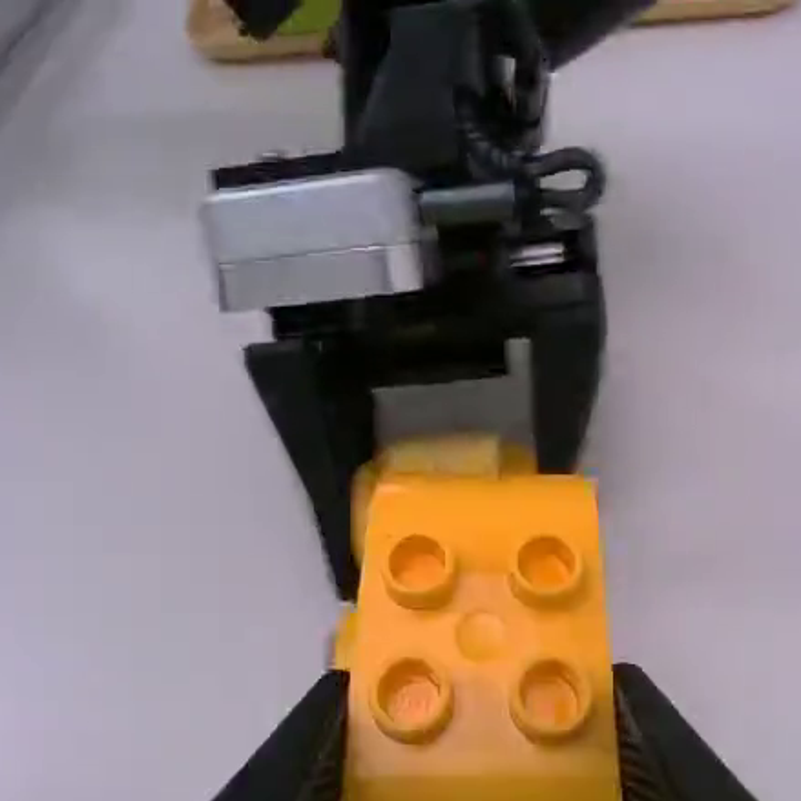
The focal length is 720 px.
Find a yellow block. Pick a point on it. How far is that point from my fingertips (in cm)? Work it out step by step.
Where the fingertips would meet: at (489, 708), depth ≈ 9.5 cm
Yellow block: at (484, 765), depth ≈ 8.0 cm
Forward = object depth - fingertip depth = 8.0 - 9.5 = -1.5 cm
Right of the fingertips ≈ -0.1 cm
Down from the fingertips ≈ 0.1 cm
Distance = √(forward² + right² + down²) = √((-1.5)² + (-0.1)² + 0.1²) = 1.5 cm
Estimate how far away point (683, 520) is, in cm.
23.6
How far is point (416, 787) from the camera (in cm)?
7.9
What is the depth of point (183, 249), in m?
0.335
